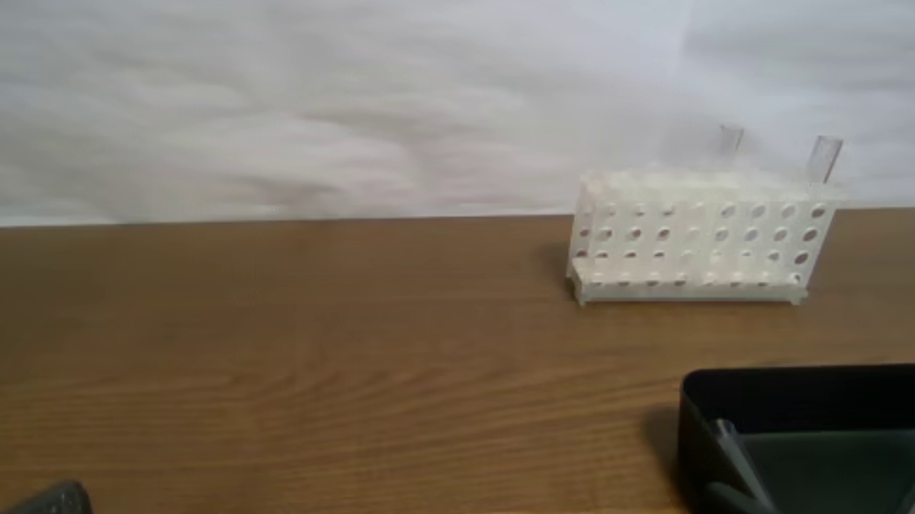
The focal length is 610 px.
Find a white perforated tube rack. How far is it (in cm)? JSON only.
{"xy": [686, 234], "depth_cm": 46.0}
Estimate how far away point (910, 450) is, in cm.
34.0
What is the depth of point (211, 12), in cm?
53.7
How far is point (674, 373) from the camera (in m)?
0.408
